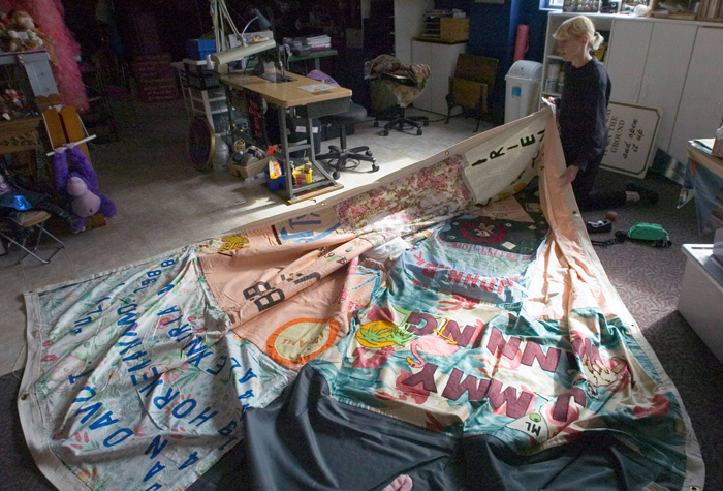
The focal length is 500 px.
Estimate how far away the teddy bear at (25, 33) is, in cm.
352.3
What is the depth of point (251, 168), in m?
4.301
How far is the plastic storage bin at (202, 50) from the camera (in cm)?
446.1
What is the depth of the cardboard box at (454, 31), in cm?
575.4
